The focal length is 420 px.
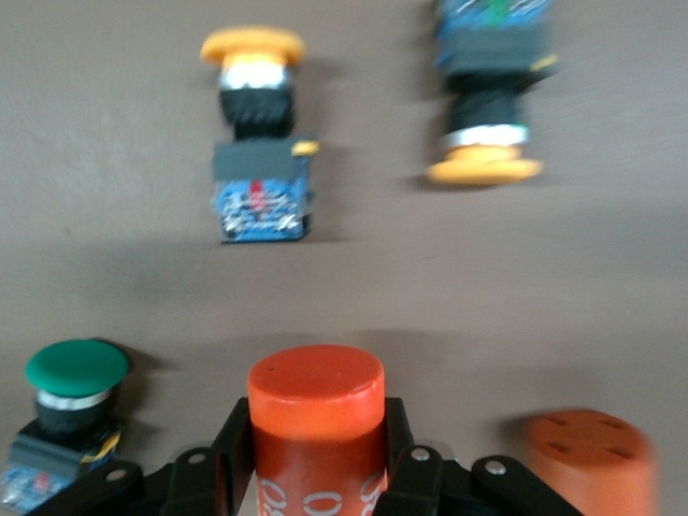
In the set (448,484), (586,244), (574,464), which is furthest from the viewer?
(586,244)

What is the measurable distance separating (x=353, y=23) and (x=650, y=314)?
7.14 inches

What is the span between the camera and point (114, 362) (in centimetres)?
19.6

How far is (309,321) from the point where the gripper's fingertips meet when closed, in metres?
0.047

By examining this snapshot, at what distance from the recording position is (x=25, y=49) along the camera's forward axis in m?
0.185

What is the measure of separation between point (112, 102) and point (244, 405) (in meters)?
0.146

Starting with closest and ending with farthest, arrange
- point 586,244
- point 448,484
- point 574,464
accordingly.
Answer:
point 448,484 < point 574,464 < point 586,244

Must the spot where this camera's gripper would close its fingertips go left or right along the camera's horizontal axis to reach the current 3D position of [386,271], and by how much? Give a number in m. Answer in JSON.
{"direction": "right", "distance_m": 0.028}

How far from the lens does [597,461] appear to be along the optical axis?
0.161m

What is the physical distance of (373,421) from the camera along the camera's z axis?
132 mm

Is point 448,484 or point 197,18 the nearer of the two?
point 448,484

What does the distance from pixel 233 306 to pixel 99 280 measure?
0.222ft

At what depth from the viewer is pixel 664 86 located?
0.169m

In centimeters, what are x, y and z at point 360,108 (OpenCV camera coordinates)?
(0.6, -6.7, 18.0)

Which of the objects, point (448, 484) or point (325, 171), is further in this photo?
point (325, 171)

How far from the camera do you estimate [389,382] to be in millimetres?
197

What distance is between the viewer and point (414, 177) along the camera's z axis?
0.182m

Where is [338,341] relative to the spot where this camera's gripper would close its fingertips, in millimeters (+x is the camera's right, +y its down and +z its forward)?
(6, -25, 31)

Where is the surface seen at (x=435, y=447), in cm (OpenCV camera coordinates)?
(4.3, 8.9, 20.0)

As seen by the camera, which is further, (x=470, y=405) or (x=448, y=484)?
(x=470, y=405)

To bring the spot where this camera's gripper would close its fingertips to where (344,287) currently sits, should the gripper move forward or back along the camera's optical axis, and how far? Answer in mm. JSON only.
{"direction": "forward", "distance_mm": 27}

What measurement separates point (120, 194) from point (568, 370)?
22.2 centimetres

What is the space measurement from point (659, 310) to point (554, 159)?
0.082 metres

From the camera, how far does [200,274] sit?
0.196 meters

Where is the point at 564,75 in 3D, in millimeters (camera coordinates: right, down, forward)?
(90, -78, 172)

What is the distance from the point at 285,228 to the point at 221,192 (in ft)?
0.092

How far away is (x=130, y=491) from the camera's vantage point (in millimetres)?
104
